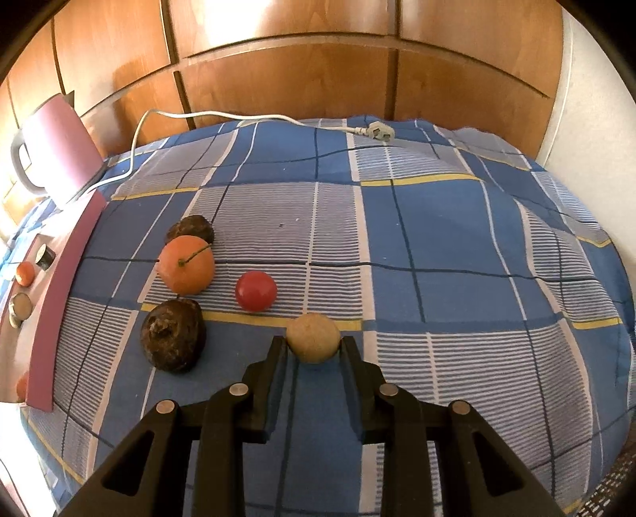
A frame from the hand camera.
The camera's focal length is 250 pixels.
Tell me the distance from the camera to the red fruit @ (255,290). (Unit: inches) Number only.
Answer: 5.5
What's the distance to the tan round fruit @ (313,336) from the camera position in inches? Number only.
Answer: 4.4
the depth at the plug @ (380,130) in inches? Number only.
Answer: 10.8
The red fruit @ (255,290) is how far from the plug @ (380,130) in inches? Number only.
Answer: 10.8
